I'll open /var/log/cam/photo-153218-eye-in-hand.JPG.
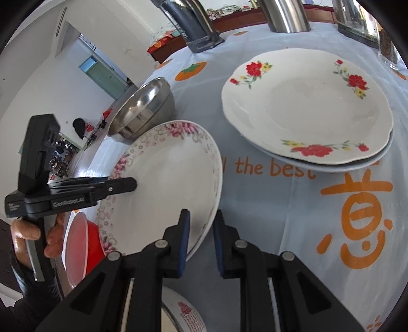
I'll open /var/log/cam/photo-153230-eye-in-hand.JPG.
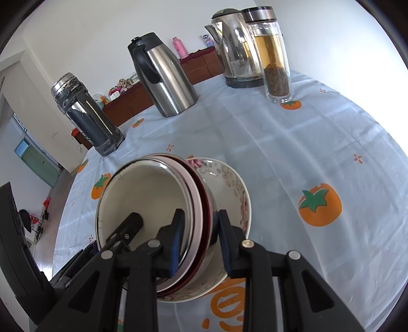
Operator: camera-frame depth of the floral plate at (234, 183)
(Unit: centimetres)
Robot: approximately 15.9 cm
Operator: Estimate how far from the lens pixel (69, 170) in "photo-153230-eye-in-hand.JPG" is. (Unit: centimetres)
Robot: approximately 302.4 cm
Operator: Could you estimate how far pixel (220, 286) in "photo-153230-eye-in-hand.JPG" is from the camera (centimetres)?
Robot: approximately 13.8 cm
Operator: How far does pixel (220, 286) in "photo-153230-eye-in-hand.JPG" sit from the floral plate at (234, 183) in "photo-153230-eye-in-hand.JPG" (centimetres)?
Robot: approximately 11.5 cm
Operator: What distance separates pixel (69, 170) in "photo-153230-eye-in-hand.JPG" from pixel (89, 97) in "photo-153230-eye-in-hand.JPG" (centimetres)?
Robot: approximately 406.2 cm
